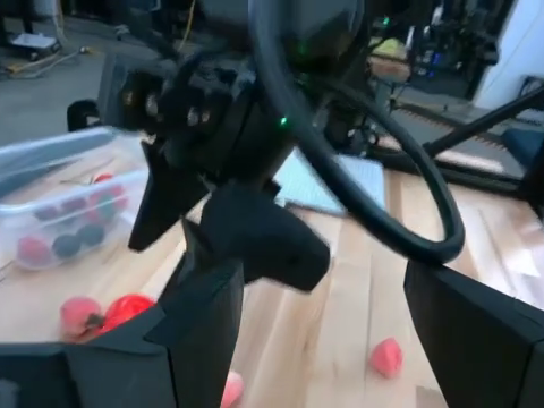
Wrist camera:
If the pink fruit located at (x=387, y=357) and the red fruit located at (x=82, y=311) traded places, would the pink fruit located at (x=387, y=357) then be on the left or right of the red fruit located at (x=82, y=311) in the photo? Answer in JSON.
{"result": "left"}
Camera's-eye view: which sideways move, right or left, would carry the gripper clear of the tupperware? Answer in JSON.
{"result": "right"}
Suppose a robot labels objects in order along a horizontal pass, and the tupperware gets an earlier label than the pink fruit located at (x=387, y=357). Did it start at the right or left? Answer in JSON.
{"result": "left"}
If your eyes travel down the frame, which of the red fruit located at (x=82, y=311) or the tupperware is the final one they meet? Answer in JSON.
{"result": "the red fruit"}
